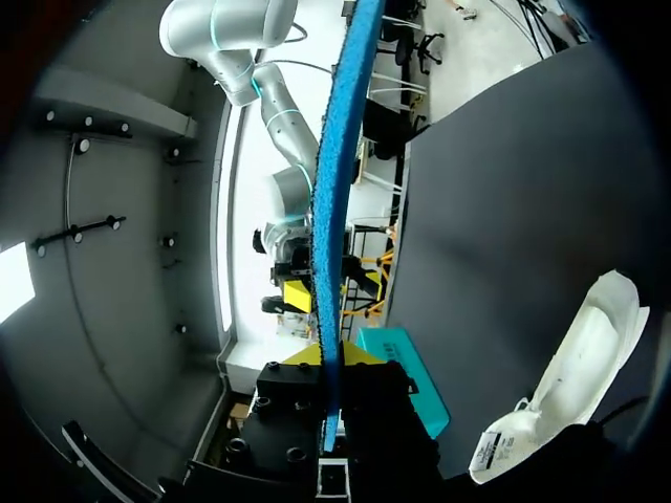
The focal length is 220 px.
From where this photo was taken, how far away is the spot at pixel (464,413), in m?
Maybe 0.296 metres.
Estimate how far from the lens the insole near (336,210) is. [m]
Its depth is about 0.060 metres.
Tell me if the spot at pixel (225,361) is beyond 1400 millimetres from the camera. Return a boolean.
True
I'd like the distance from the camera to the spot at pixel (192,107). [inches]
87.8 inches.
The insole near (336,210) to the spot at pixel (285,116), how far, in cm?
It comes to 48.2 centimetres.
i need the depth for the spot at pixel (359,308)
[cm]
Around 328.5 centimetres.
